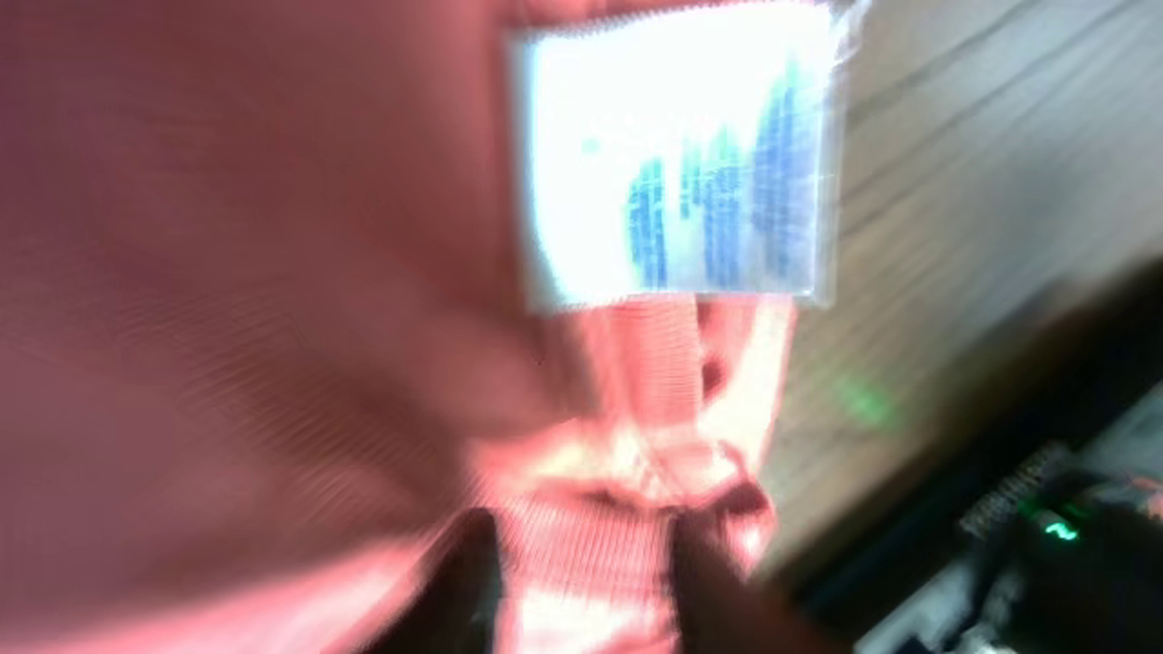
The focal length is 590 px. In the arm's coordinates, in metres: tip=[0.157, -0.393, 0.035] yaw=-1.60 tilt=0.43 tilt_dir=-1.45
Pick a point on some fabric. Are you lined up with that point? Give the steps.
Fabric: pixel (288, 384)
Where the gripper would land: (512, 428)
Gap right in the image ≈ -0.041 m
Gap up in the image ≈ 0.017 m
Image right, in the arm's axes = (cos(yaw), sin(yaw)) = (cos(-1.60), sin(-1.60)) = (-0.029, -1.000)
Image up, in the arm's axes = (-sin(yaw), cos(yaw)) = (1.000, -0.029)
Move = gap right × image right + gap up × image up = -0.041 × (-0.029, -1.000) + 0.017 × (1.000, -0.029) = (0.018, 0.041) m
New position = tip + move = (0.157, -0.393) + (0.018, 0.041) = (0.175, -0.352) m
Length of the move = √(0.018² + 0.041²) = 0.045 m
Lined up (within 0.02 m)? 0.045 ≥ 0.02, so no
